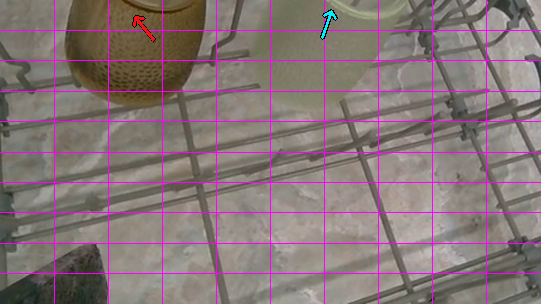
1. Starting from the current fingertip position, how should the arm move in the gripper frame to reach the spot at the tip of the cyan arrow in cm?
right: 0.2, up: 1.0, forward: 15.6
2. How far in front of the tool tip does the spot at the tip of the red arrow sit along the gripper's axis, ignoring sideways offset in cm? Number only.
13.8
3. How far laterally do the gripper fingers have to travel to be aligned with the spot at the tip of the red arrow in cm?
left: 8.8
